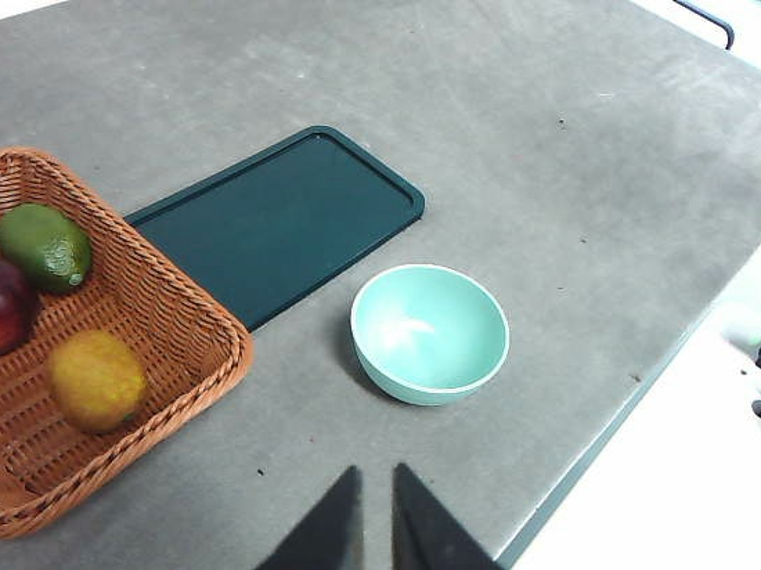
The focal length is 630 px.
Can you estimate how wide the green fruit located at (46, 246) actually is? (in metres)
Approximately 0.051 metres.
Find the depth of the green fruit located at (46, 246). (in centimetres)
Approximately 45.3 centimetres.
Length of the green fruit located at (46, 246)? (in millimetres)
Approximately 75 millimetres.
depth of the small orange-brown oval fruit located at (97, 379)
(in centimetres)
Approximately 40.2 centimetres.
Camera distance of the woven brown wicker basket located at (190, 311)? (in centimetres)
Approximately 44.4 centimetres.
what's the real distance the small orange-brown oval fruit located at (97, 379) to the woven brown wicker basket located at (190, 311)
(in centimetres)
Approximately 7.7 centimetres.
